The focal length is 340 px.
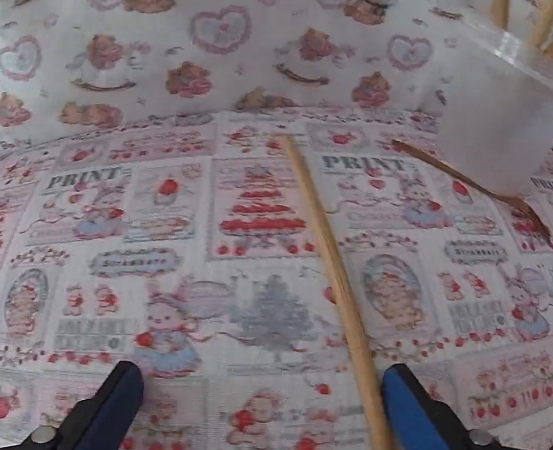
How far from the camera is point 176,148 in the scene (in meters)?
0.202

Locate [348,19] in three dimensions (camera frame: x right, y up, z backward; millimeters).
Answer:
(48, 137, -188)

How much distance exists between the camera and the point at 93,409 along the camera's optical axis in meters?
0.071

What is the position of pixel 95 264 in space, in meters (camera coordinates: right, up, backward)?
(-0.086, -0.017, -0.143)

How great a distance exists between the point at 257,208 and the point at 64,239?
0.105m

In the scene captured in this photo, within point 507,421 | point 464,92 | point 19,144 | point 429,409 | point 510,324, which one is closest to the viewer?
point 429,409

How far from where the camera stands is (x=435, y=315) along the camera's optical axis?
0.133 m

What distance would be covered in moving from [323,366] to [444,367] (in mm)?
53

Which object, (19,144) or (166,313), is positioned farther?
(19,144)

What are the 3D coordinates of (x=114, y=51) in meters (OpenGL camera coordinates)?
(-0.097, 0.113, -0.172)

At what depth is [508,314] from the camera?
0.438 feet

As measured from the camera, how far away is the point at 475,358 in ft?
0.391

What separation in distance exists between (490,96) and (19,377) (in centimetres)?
27.9

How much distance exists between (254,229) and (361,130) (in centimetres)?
11.5

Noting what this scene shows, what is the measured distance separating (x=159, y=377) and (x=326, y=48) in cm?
21.4

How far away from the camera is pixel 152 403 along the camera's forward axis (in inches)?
4.09

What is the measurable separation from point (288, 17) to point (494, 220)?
0.176 metres

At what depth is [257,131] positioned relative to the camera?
21.4 cm

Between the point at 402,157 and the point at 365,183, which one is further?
the point at 402,157

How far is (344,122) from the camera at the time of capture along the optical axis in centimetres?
22.8

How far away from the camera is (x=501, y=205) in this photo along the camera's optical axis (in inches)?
7.32

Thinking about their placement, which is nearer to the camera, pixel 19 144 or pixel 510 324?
pixel 510 324

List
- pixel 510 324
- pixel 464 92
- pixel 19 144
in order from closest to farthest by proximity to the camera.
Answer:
pixel 510 324, pixel 464 92, pixel 19 144
